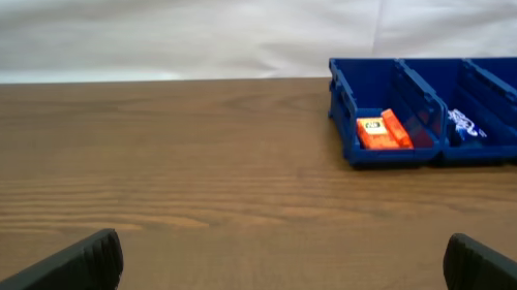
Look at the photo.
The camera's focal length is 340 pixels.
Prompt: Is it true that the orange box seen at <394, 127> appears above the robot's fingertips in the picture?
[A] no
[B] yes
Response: B

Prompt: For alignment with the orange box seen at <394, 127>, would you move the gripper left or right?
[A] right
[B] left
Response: A

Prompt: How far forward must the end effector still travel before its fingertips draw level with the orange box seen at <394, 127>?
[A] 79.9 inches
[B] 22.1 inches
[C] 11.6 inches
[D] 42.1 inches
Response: C

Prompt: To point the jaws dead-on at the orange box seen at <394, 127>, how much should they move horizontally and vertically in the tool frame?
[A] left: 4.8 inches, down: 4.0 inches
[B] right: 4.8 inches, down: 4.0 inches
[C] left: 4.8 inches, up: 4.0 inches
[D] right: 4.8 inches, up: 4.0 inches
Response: B

